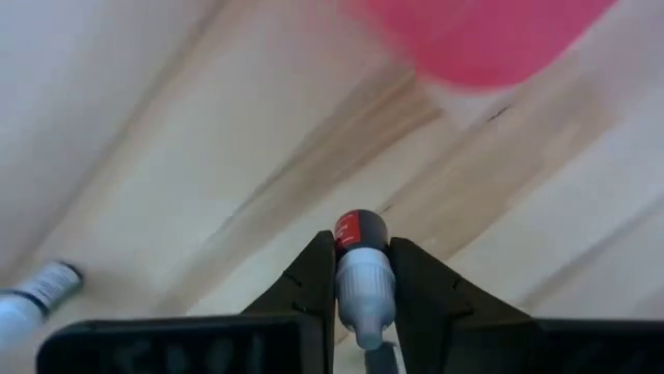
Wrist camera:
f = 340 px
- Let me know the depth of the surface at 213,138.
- The camera is separated from the surface at 213,138 by 136 mm.
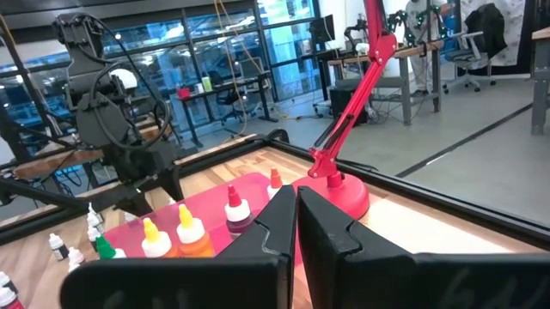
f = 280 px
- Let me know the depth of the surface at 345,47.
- The camera is separated from the surface at 345,47 by 3809 mm.
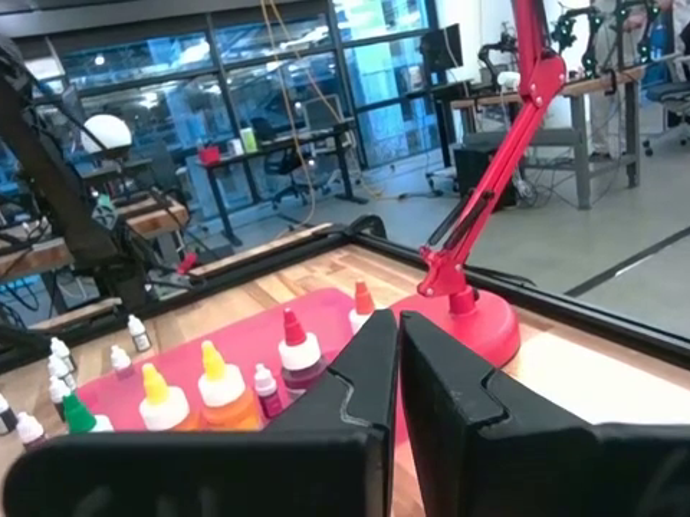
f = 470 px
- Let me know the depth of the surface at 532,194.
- The camera is separated from the surface at 532,194 by 3344 mm.
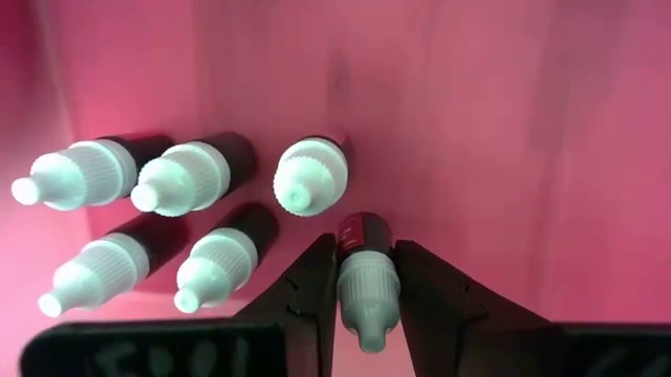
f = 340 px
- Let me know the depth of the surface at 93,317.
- The camera is separated from the surface at 93,317 by 142 mm.
